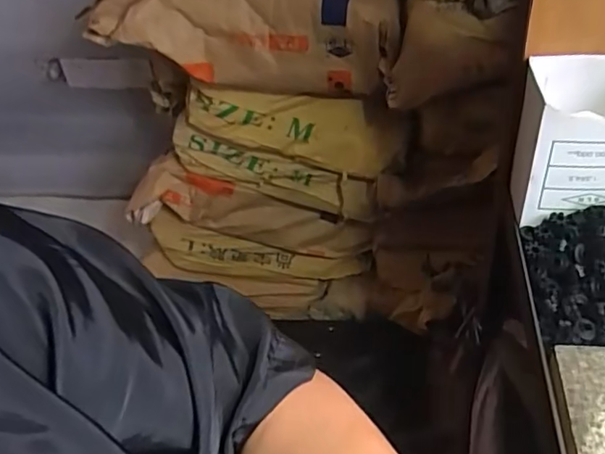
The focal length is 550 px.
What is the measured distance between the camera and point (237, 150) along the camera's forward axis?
3.893 ft

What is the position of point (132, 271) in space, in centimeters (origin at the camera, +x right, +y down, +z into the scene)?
(-8.1, 2.1, 28.7)

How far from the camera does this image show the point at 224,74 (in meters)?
1.04

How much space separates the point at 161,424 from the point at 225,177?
3.322 feet

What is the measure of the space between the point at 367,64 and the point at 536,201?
526mm

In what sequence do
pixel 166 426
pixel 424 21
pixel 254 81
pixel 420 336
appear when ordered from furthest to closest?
pixel 420 336 → pixel 254 81 → pixel 424 21 → pixel 166 426

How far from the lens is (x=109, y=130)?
1824 millimetres

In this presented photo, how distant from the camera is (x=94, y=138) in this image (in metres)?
1.85

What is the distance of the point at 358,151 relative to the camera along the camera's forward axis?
109.1 cm

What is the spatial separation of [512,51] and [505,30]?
5.3cm

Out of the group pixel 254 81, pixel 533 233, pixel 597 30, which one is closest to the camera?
pixel 597 30

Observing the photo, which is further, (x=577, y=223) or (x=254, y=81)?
(x=254, y=81)

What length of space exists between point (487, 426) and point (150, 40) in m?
0.83

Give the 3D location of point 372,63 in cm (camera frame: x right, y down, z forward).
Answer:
(12.2, -28.4, 93.6)

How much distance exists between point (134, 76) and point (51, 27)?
0.28 meters

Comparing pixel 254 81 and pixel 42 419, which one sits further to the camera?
pixel 254 81

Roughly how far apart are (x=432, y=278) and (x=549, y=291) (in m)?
0.85

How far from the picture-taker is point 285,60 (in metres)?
0.98

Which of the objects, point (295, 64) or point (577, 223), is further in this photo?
point (295, 64)

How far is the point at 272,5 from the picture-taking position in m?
0.92

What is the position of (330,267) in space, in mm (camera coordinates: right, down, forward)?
(74, 100, 1394)

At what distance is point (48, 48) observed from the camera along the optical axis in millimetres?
1745

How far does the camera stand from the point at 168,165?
1.30 metres
